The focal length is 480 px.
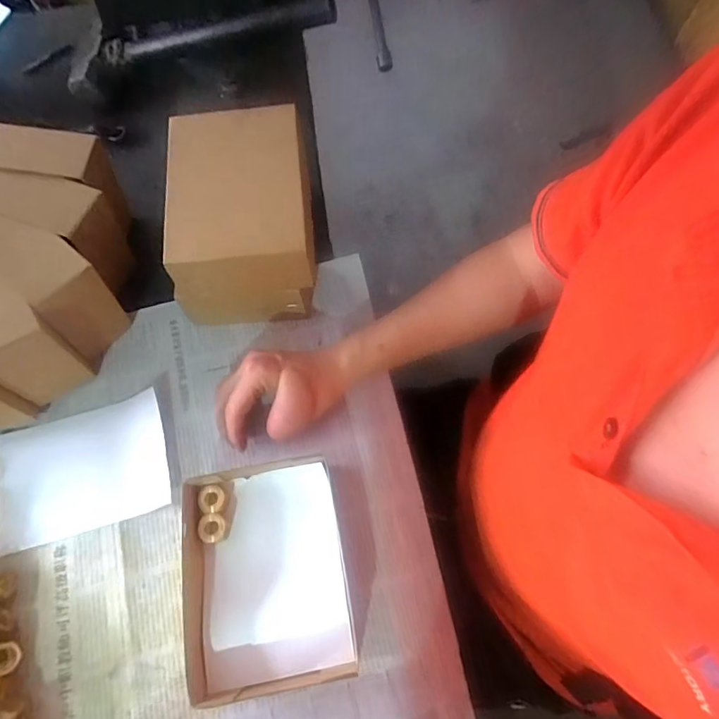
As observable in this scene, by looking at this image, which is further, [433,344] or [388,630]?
[433,344]

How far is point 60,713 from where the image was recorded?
0.37 metres

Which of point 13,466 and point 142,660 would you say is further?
point 13,466

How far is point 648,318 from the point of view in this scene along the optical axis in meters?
0.23

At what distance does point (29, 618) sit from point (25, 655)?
26mm

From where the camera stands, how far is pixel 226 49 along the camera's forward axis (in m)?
0.57

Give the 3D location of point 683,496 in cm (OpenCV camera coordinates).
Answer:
(15.0, 6.4, 22.5)

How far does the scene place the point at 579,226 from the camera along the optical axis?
0.35 meters

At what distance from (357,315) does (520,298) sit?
0.531 feet

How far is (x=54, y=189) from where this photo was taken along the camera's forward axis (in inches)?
16.45

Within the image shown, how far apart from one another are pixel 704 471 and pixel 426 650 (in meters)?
0.28

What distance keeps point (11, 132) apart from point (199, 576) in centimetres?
41.4

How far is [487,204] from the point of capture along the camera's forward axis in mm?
1397

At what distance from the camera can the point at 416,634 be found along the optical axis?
0.40 m

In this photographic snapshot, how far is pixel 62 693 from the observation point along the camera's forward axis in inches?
14.84

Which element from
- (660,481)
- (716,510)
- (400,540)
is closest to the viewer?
(716,510)

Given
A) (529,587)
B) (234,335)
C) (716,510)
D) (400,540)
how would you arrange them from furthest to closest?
(234,335), (400,540), (529,587), (716,510)

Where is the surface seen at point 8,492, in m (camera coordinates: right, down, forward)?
(-0.311, 0.117, 0.429)

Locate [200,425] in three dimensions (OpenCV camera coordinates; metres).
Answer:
(-0.149, 0.062, 0.456)

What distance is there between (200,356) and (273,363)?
0.11 meters

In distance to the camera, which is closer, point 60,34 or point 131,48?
point 131,48

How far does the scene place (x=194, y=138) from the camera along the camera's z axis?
436mm

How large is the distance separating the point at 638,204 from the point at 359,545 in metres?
0.32
